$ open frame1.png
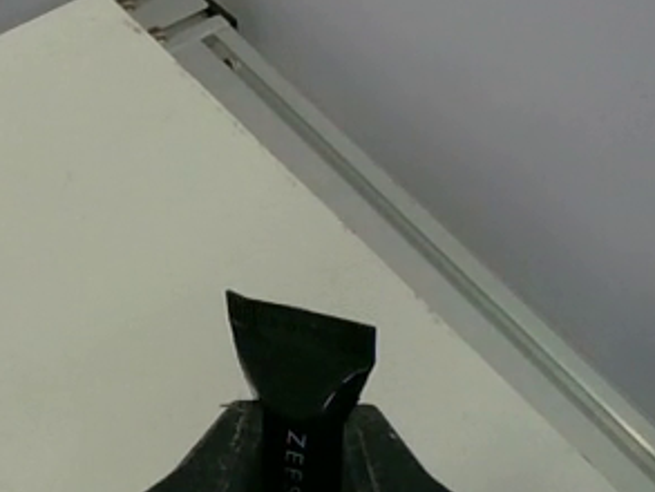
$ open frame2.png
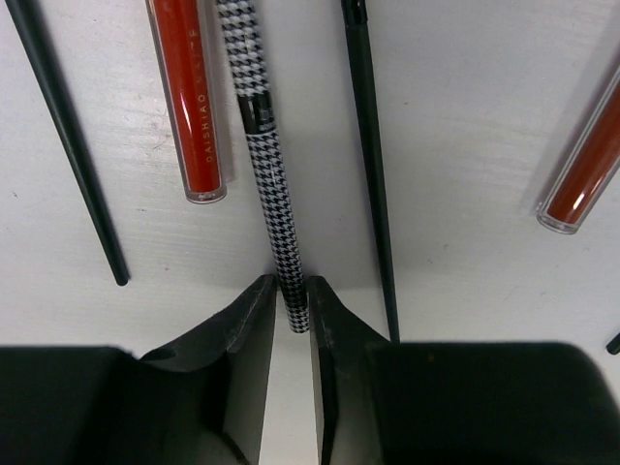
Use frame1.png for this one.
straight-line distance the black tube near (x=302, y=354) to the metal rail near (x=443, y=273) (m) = 0.259
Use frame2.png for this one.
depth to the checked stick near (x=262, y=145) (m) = 0.108
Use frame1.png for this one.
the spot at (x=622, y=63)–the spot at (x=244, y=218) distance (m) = 0.160
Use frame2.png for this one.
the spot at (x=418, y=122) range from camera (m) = 0.112
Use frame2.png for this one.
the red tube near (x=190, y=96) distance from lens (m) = 0.098
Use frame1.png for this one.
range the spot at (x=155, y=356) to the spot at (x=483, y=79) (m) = 0.174
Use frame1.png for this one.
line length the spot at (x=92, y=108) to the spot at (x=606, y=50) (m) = 0.224
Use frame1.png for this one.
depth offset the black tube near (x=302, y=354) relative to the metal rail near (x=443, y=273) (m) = -0.253
